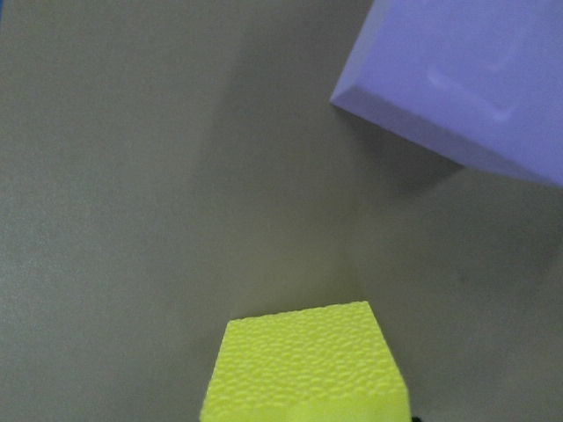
Question: Distance of the spot at <531, 282> from the lens?
1) 0.357 meters 2) 0.249 meters 3) 0.173 meters
Answer: 3

Question: Please compute the straight-line distance between the spot at <531, 282> and the spot at <128, 29>.
1) 0.116 meters 2) 0.193 meters
Answer: 2

Question: What distance is there between the spot at <531, 108> and the spot at <554, 312>?
1) 0.030 meters 2) 0.060 meters 3) 0.119 meters 4) 0.236 meters
Answer: 3

Question: Range to the spot at <32, 91>?
1) 0.161 meters 2) 0.269 meters
Answer: 1

Question: Is distance camera to the spot at <531, 108> smaller than 0.05 meters?
1) Yes 2) No
Answer: 2

Question: Estimate the distance that separates the spot at <32, 91> and the spot at <252, 171>.
1) 0.049 meters 2) 0.092 meters 3) 0.014 meters 4) 0.026 meters
Answer: 2

Question: Give me the range from the camera to the spot at <251, 31>.
1) 0.319 meters 2) 0.154 meters
Answer: 2

